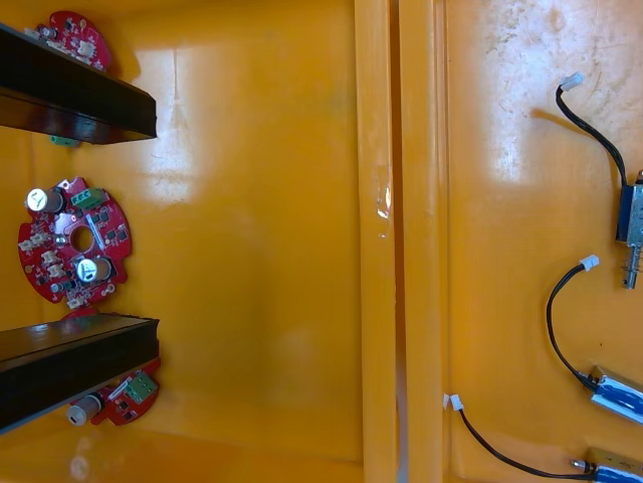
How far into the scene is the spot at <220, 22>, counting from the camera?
0.256 metres
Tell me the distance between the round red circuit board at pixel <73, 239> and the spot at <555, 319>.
0.325 metres
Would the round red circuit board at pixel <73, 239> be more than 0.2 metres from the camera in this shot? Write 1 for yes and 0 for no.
1
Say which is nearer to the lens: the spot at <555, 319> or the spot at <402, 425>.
the spot at <402, 425>
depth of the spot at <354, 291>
0.240 metres
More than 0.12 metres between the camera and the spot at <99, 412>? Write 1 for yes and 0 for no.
1
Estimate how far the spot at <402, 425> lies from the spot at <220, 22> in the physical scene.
0.259 metres
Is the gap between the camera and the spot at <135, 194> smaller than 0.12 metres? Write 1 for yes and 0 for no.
0
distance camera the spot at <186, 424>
0.278 metres
